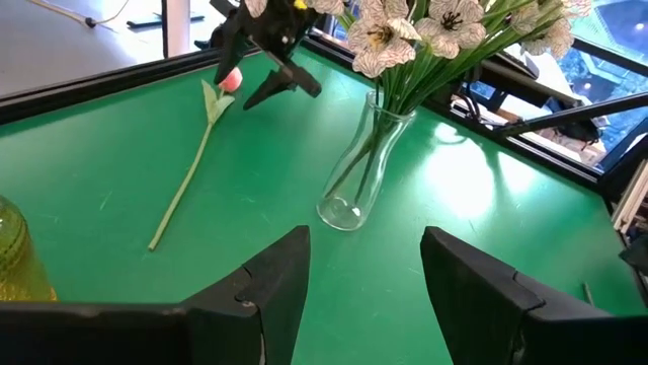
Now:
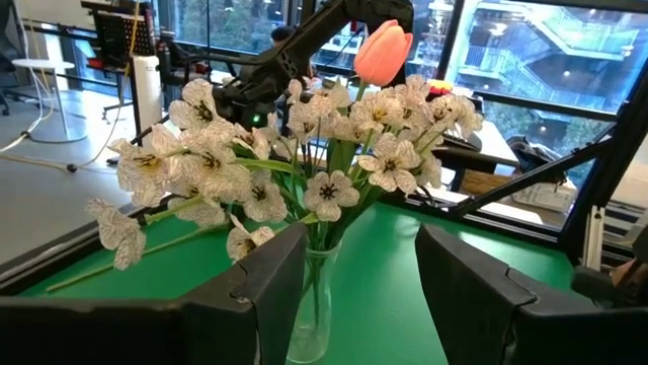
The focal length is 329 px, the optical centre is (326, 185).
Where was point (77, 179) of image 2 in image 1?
[95, 36]
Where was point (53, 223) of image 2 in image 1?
[72, 77]
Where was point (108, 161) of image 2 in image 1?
[129, 23]
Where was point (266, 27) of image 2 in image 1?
out of view
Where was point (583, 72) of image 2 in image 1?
out of view
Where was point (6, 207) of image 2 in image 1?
[24, 50]
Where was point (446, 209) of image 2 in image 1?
[490, 127]
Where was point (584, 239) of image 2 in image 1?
[626, 189]
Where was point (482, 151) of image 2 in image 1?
[538, 80]
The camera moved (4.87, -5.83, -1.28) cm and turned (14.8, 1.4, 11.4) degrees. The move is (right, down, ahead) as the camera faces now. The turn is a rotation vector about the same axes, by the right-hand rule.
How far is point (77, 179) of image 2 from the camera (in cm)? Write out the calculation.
Same point in image 1: (95, 36)
Lens distortion: small
Corrected for the turn = (95, 36) rotated by (-14.8, -1.4, -11.4) degrees = (82, 173)
Disparity in y = 173 − 179 = -6 px, too small to triangulate
Estimated depth ≈ 258.5 cm
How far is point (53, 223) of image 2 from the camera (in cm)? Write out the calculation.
Same point in image 1: (72, 77)
Lens distortion: small
Corrected for the turn = (72, 77) rotated by (-14.8, -1.4, -11.4) degrees = (59, 215)
Disparity in y = 215 − 223 = -8 px, too small to triangulate
Estimated depth ≈ 204.5 cm
